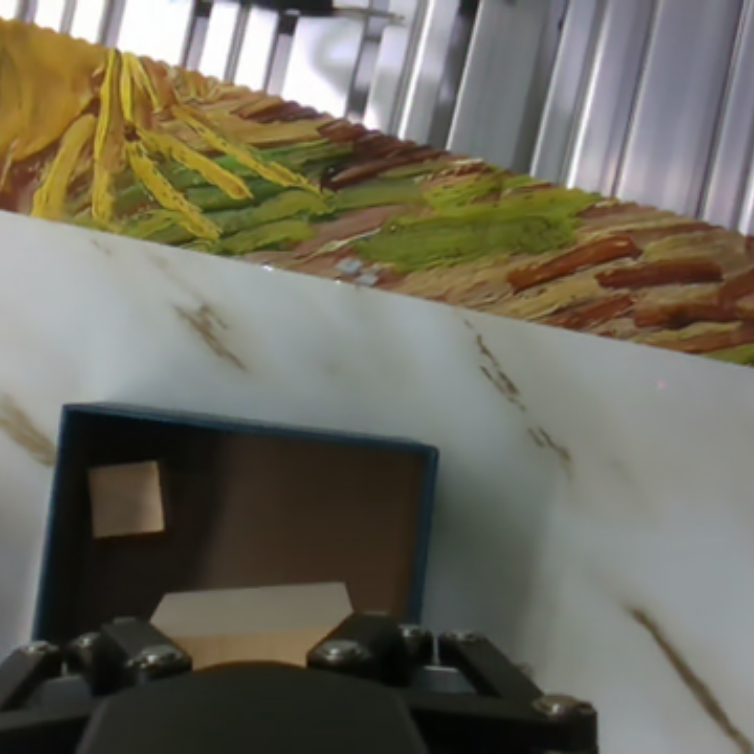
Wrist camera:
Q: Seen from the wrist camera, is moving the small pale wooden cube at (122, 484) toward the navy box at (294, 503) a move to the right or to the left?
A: right
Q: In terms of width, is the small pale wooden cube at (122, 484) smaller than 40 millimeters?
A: Yes.
